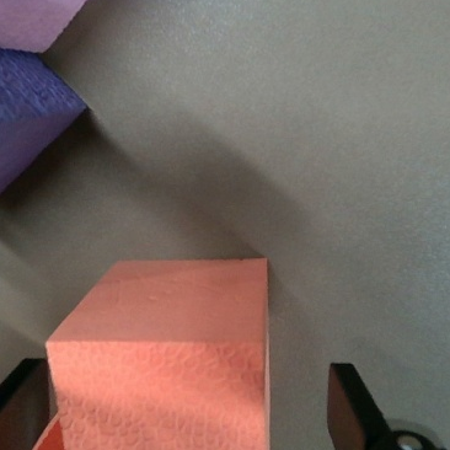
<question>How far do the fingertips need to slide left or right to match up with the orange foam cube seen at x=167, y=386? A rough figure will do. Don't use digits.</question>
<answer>four millimetres to the left</answer>
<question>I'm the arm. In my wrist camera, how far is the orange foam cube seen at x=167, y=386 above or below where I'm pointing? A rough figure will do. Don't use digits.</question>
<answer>seventeen millimetres up</answer>
